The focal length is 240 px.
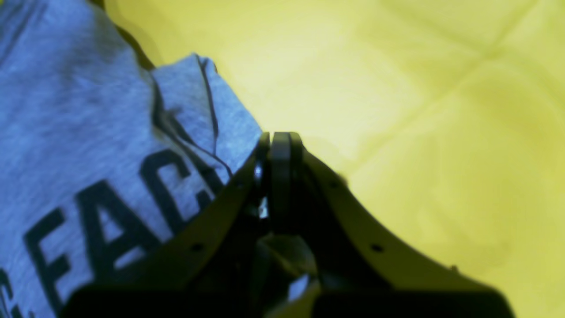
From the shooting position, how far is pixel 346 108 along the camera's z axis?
15.7 cm

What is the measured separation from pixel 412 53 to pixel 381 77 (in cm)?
2.6

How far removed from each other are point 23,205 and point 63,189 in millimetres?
15

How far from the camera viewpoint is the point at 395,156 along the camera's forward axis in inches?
6.12

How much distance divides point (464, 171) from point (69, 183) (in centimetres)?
20.4

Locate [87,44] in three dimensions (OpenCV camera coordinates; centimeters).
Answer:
(-9.6, -5.6, 11.7)

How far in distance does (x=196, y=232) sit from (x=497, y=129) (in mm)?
187

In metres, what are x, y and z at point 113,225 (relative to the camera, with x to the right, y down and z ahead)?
(-0.058, 0.022, 0.082)

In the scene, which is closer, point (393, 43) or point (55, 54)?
point (55, 54)

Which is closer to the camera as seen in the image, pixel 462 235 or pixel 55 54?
pixel 55 54

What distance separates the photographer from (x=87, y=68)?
11.2 centimetres

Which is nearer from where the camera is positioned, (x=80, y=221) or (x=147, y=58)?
(x=80, y=221)

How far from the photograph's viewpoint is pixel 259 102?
16.0cm

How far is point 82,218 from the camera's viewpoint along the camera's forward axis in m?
0.081

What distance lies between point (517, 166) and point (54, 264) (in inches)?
9.36

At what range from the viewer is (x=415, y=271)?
5.1cm

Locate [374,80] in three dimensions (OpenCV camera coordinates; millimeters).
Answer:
(60, -51, 157)

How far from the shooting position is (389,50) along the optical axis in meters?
0.157

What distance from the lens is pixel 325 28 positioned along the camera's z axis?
15.9 cm

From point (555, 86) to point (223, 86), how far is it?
213mm

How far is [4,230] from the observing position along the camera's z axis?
8.4 centimetres
